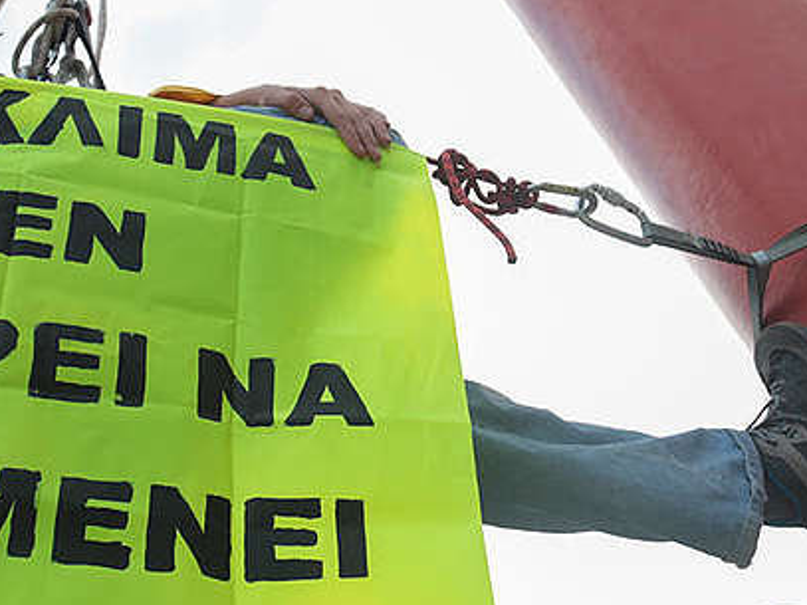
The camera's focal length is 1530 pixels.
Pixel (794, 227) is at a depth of 1.80 meters.
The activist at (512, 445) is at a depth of 1.67 meters.
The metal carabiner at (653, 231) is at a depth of 1.87 meters.
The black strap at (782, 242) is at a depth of 1.80 meters.
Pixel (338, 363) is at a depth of 1.58 meters.
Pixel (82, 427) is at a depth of 1.45 meters.
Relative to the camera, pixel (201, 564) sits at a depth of 1.38 meters.
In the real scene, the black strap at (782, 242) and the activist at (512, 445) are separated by 0.41 meters, point to point.
